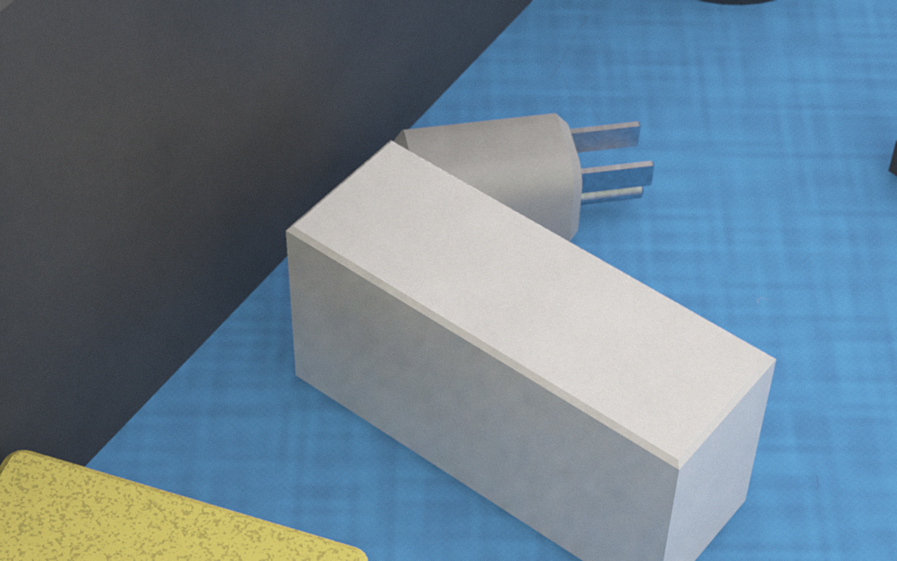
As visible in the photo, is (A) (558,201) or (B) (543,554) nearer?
(B) (543,554)

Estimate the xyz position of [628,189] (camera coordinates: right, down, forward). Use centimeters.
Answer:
(4.1, -2.1, 44.4)

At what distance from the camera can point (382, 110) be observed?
17.81 inches

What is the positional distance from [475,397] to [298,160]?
0.260 feet

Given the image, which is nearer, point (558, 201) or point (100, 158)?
point (100, 158)

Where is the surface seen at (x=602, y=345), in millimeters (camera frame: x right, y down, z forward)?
(29, 12, 364)

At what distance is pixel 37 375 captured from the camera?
37.1 cm

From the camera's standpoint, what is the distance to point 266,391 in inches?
16.36

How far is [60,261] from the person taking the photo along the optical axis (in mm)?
360

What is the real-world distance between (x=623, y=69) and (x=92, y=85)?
17.6 cm

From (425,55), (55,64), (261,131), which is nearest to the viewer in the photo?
(55,64)

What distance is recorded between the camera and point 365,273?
1.232ft

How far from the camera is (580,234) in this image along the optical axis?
44.7 cm

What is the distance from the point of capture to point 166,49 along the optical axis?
361 mm

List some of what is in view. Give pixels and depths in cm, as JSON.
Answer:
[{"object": "block", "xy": [524, 363], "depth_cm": 36.1}]

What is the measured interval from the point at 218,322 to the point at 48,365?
6.0 cm

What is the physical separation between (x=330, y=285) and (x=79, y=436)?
0.197 feet

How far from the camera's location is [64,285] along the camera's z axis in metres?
0.365
